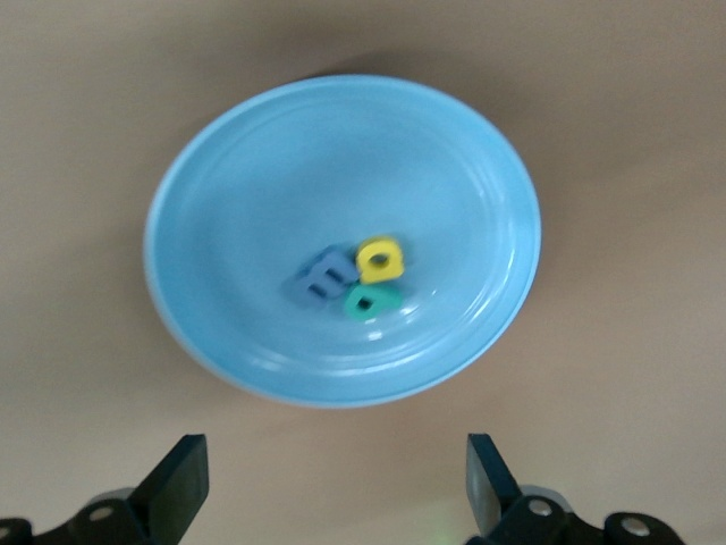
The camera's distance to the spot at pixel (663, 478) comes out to 43.1 centimeters.
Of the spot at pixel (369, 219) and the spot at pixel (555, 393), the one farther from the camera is the spot at pixel (555, 393).
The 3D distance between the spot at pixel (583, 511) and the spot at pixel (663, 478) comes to 8.3 centimeters.
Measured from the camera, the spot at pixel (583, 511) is 44.7 centimeters away.
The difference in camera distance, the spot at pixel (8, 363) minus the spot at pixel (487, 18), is 7.5 centimeters.
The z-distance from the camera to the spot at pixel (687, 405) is 36.7 centimeters.
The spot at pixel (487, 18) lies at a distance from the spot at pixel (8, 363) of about 32.2 centimeters.
